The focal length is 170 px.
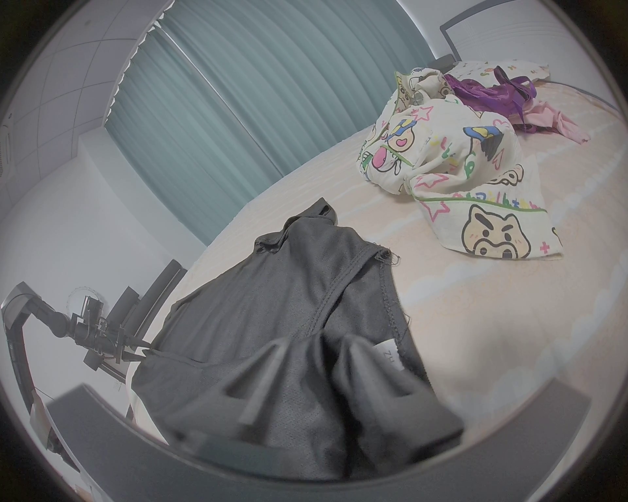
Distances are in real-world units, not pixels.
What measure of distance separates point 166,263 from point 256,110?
2034 mm

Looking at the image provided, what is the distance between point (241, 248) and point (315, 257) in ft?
1.06

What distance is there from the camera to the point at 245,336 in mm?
166

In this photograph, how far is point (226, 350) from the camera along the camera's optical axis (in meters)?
0.16

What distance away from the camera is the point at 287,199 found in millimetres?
520

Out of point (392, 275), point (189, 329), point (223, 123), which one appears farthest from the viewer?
point (223, 123)

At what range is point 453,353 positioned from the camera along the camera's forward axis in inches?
2.60

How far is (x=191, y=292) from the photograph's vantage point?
17.45 inches

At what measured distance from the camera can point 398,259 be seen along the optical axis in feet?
0.43

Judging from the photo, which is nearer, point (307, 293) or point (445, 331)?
point (445, 331)

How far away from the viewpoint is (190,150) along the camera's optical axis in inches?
55.54

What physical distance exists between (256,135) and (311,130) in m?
0.50

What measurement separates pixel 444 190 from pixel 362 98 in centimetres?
151.0

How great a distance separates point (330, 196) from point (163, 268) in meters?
2.39

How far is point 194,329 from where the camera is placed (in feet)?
0.82

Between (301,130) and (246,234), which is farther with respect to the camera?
(301,130)

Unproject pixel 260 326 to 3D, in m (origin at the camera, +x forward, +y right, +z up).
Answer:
(0.162, -0.055, -0.078)

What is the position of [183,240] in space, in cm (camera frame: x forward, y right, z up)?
(202.6, -182.6, 15.0)

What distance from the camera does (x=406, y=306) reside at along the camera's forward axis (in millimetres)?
102

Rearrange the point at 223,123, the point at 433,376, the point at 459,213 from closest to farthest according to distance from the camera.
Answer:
the point at 433,376 → the point at 459,213 → the point at 223,123

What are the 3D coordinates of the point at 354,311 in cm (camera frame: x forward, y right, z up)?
(11.9, 3.0, -4.5)

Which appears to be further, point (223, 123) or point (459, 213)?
point (223, 123)

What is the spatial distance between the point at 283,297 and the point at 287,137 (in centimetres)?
154.5
